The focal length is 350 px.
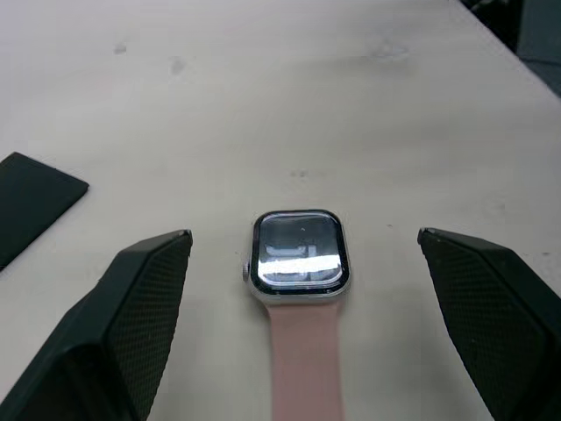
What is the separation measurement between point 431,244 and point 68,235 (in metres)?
0.143

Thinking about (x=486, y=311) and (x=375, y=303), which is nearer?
(x=486, y=311)

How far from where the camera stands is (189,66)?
0.225m

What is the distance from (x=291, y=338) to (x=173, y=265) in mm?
49

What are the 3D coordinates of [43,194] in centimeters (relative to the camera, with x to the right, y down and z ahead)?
(-10.9, -0.7, 15.7)

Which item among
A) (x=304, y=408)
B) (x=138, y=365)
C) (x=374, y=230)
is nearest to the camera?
(x=138, y=365)

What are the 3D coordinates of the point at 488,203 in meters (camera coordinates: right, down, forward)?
(0.086, -0.003, 0.141)

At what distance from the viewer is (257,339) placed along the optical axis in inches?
4.47

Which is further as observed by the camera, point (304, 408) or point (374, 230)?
point (374, 230)

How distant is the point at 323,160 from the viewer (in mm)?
164

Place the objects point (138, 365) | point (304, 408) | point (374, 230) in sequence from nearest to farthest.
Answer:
point (138, 365), point (304, 408), point (374, 230)

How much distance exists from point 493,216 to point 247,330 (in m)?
0.106

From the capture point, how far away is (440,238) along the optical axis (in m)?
0.090

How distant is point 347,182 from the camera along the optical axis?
15.3 cm

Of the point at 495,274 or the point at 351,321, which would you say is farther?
the point at 351,321

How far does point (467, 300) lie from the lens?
3.08 inches

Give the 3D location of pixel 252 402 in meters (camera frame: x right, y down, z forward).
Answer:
(-0.008, 0.057, 0.102)

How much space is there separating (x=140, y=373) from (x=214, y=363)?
0.153 ft

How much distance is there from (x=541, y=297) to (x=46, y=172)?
0.194m

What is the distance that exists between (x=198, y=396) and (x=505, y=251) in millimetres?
91

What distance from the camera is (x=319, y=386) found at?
10.4cm

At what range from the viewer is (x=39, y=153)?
18.2cm

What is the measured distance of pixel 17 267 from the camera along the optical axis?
0.139m
